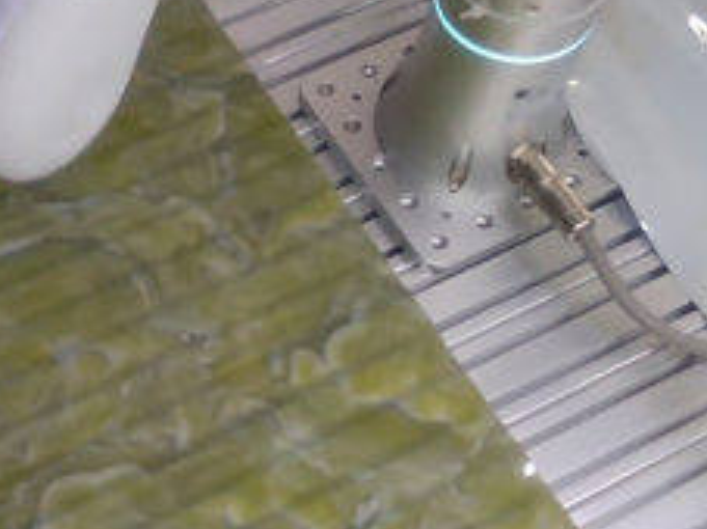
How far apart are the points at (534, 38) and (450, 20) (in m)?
0.066
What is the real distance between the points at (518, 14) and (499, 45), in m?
0.035
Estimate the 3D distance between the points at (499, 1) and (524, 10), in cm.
1.9
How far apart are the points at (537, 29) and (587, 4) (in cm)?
3.9
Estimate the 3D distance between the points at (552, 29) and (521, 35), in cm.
2.2
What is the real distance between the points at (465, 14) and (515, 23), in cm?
4.0
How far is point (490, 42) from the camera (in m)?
1.070
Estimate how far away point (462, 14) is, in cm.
106.8
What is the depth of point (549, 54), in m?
1.077
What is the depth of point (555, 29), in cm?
105.2
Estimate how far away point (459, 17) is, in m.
1.073
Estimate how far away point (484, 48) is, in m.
1.077
